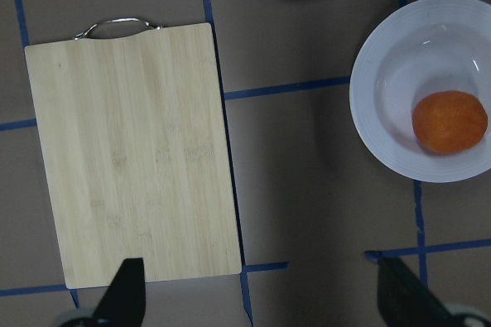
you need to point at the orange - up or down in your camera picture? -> up
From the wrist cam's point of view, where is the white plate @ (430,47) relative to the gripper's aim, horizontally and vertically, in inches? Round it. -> right by 9; up by 5
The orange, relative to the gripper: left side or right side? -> right
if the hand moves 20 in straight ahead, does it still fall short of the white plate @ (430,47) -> no
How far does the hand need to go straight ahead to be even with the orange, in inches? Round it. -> 11
